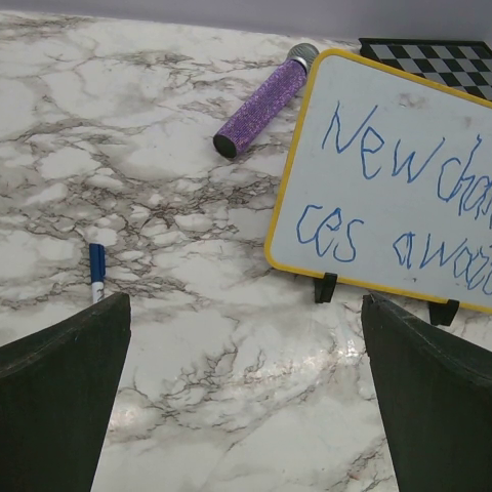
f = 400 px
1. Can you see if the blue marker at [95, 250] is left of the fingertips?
yes
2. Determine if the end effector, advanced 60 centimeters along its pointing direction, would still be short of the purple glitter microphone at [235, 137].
no
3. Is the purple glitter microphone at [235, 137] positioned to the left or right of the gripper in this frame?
Going by the photo, left.
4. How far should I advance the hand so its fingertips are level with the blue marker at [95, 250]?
Around 158 millimeters forward.
